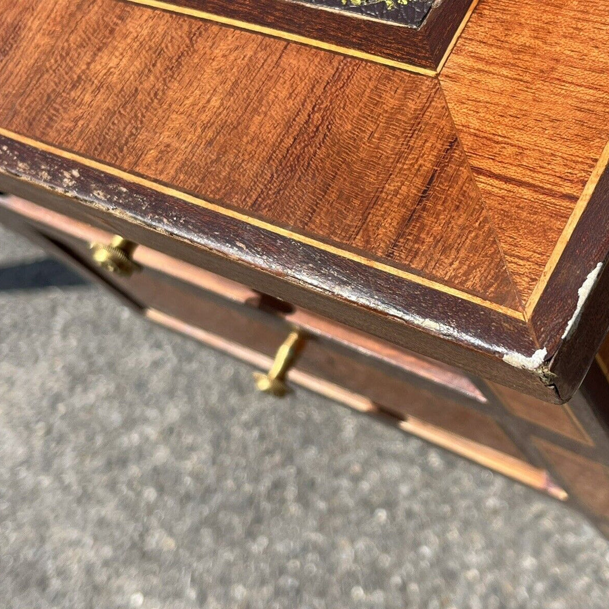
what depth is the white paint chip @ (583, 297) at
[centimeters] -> In camera coordinates, the white paint chip @ (583, 297) has a depth of 29.8 centimeters.
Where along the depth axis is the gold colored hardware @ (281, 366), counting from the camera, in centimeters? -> Along the camera's viewing axis, the gold colored hardware @ (281, 366) is 44.6 centimeters out.
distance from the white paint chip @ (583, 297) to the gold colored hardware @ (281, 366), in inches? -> The direct distance between the white paint chip @ (583, 297) and the gold colored hardware @ (281, 366) works out to 6.9 inches.
